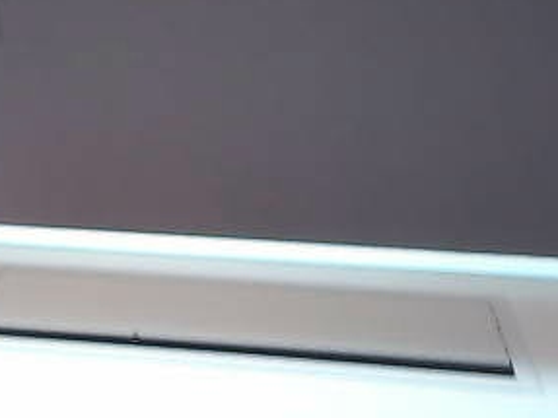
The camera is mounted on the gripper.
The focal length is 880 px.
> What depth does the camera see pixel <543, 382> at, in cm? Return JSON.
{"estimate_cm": 58.6}
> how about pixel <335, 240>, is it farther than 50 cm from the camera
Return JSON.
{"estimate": true}
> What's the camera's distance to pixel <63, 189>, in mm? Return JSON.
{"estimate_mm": 682}
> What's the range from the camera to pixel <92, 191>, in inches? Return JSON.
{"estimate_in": 26.8}
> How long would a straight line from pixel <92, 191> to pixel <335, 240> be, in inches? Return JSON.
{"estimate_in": 7.6}
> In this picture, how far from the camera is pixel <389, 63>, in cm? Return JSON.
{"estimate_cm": 63.3}
